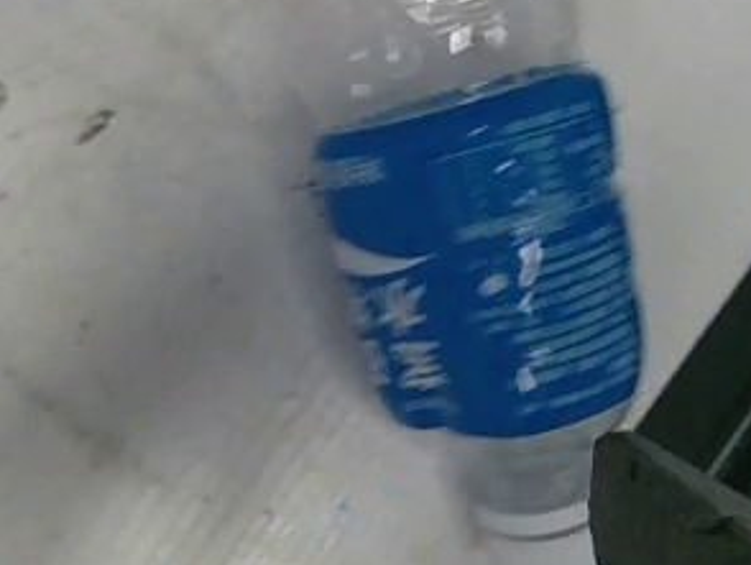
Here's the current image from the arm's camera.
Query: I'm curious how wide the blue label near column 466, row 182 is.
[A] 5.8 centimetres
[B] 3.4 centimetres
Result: [A] 5.8 centimetres
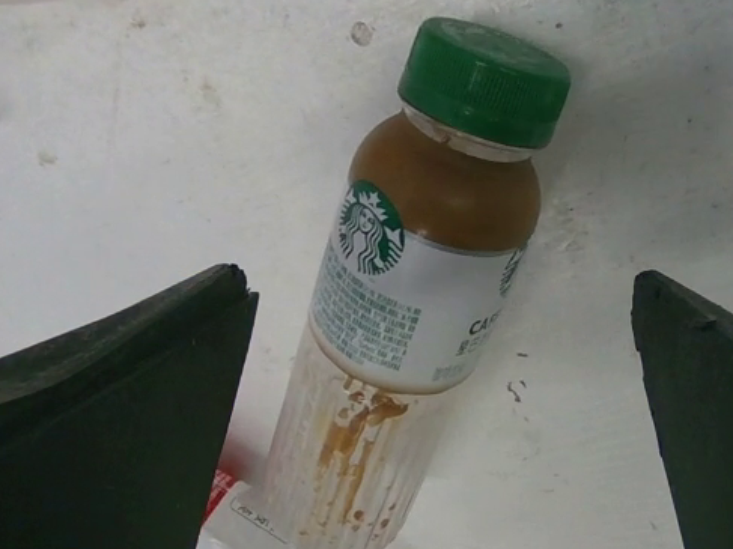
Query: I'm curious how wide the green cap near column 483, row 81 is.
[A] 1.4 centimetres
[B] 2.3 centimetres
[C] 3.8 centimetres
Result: [C] 3.8 centimetres
